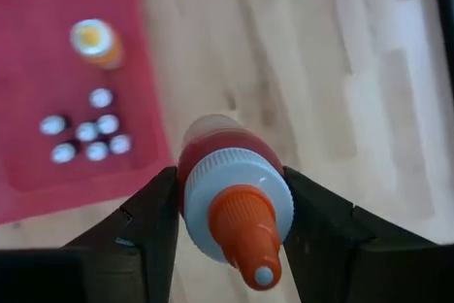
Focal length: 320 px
**Question:** Could a parallel gripper set to 2.9 cm close around the orange cap? Write 1 for yes and 0 for no.
**Answer:** 1

**Question:** What's the physical length of the orange cap?
**Answer:** 2.4 cm.

**Question:** How far off is the orange-nozzled food coloring bottle near (236, 193) from whoever took this picture?
**Answer:** 7.9 cm.

